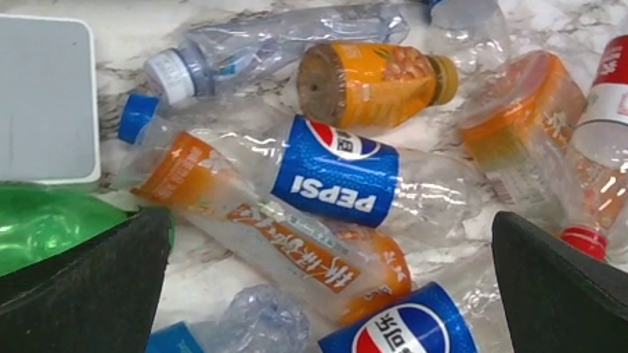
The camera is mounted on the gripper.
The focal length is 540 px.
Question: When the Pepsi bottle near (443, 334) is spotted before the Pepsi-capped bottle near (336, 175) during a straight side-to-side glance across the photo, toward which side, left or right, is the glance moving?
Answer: Left

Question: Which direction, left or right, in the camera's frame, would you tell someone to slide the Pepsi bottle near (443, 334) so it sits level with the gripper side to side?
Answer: Left

